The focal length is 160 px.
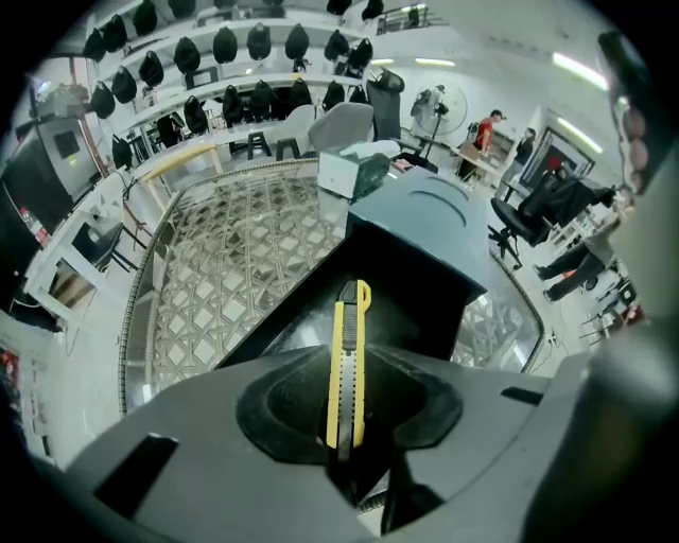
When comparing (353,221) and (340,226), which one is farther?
(340,226)

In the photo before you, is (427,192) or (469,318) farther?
(427,192)

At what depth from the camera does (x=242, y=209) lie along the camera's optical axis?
259 mm

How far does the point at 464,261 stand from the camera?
0.423 feet

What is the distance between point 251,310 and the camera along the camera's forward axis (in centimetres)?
16.1

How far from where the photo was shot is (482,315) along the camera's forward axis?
0.593 feet

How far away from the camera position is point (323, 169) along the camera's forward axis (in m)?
0.27

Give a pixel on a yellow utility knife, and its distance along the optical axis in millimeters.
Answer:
(347, 361), 98 millimeters

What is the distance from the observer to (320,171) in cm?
27.3

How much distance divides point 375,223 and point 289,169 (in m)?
0.34

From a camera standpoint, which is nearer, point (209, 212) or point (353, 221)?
point (353, 221)

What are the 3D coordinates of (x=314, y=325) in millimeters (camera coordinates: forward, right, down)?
(152, -27, 55)

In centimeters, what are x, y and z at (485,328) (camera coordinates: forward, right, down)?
(17.0, 19.8, 8.1)

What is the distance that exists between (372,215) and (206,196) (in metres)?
0.37

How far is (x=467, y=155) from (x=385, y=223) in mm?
1468

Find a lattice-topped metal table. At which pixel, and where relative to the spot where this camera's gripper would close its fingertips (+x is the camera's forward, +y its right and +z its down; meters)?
(229, 261), offset (0.085, -0.163, -0.065)

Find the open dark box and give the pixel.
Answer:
(415, 293)

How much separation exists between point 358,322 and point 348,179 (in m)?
0.24

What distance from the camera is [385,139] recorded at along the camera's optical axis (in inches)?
39.89

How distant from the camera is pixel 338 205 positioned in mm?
288
